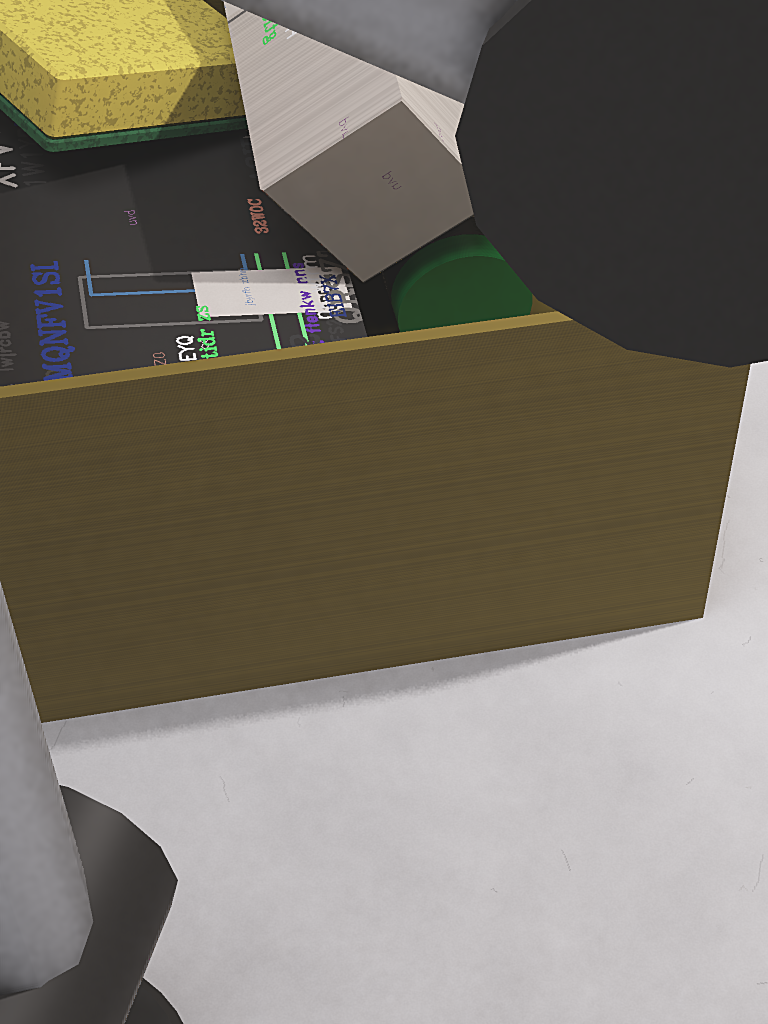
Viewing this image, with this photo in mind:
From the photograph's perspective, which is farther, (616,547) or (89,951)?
(616,547)

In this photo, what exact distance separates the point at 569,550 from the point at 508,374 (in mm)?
100

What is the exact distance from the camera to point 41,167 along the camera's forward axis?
0.85m

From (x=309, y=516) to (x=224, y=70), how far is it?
261 mm

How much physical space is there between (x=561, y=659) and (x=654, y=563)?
0.177ft

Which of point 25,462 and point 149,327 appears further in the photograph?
point 149,327

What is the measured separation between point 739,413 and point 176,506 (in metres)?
0.20

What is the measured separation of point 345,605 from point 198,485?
0.09 meters

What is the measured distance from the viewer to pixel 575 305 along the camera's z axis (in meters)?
0.31

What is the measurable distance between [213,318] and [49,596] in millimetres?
162

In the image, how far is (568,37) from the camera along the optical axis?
0.888 feet

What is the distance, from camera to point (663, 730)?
2.397 ft

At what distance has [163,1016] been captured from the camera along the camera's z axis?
0.61m

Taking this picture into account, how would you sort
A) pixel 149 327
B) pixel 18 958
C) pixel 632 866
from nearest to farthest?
pixel 18 958
pixel 632 866
pixel 149 327

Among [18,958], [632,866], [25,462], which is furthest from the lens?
[632,866]

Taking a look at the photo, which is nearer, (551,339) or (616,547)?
(551,339)

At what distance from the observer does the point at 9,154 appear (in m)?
0.85

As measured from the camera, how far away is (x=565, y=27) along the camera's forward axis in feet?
0.89

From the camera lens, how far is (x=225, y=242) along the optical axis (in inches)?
32.58

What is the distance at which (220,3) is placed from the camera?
97.4 centimetres

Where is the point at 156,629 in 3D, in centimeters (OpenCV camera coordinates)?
(-8.4, 4.3, 70.7)

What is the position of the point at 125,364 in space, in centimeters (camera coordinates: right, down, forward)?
(-10.3, -5.9, 76.6)

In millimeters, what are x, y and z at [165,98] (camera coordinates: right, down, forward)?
(-95, -180, 834)
